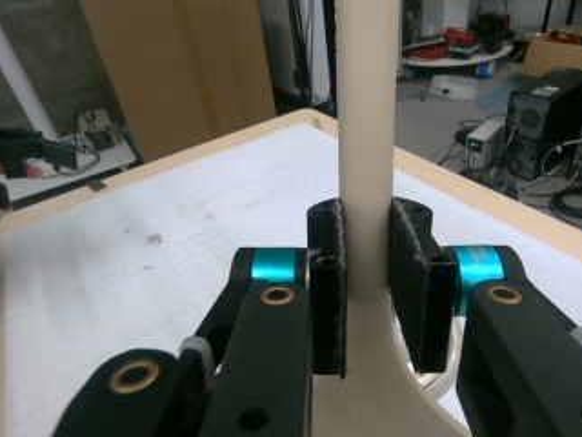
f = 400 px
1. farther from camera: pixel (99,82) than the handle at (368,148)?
yes
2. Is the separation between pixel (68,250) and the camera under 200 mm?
no
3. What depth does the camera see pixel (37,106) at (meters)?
around 2.130 m
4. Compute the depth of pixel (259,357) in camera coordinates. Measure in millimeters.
around 55 mm
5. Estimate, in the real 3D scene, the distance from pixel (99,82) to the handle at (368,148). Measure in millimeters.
around 2648 mm
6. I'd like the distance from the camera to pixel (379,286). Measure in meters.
around 0.105 m
